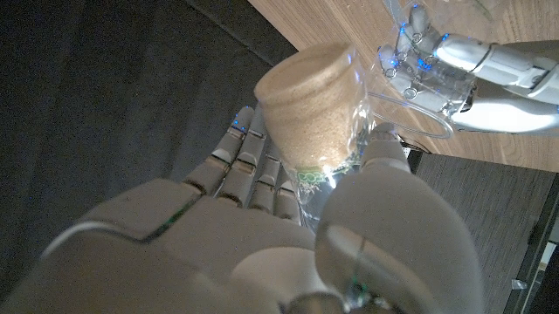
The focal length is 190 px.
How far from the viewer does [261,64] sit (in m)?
0.493

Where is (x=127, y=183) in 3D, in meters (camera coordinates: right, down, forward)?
(-0.324, 0.038, 0.406)

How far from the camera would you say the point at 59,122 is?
0.344 m

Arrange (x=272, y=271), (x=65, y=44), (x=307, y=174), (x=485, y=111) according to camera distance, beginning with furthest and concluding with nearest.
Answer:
(x=65, y=44)
(x=485, y=111)
(x=307, y=174)
(x=272, y=271)

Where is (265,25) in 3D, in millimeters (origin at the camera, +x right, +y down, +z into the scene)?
(-42, -316, 480)

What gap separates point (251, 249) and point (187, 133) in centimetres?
44.3

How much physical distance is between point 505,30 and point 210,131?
534 millimetres

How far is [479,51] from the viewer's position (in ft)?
0.446

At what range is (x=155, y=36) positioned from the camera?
0.383 metres

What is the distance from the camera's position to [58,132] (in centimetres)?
34.5

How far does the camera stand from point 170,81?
1.341 feet

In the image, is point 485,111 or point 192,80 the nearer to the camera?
point 485,111

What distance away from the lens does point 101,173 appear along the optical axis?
1.257 ft

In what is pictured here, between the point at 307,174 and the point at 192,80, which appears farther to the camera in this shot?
the point at 192,80

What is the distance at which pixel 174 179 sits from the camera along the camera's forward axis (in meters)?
0.445

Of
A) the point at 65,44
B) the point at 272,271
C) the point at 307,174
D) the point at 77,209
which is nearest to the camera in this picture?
the point at 272,271

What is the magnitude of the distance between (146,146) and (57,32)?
20.9 cm

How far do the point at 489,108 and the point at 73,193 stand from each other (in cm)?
63.2

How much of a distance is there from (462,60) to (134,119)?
0.498 m

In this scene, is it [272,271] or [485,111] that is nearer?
[272,271]

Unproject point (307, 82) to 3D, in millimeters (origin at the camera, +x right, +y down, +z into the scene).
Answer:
(11, -34, 89)

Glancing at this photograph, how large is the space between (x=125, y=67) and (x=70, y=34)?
8.0 centimetres

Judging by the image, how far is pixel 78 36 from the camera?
0.335m
